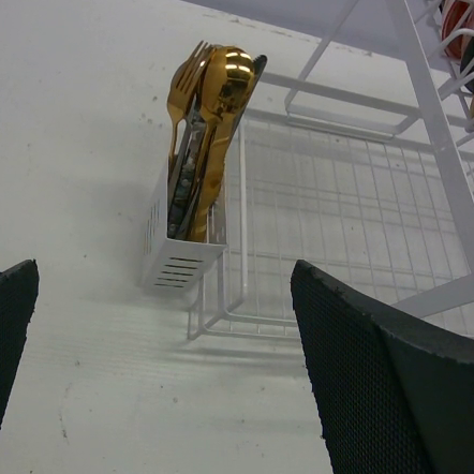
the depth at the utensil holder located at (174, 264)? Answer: 0.354 m
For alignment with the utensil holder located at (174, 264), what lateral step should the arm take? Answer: 0.002 m to the right
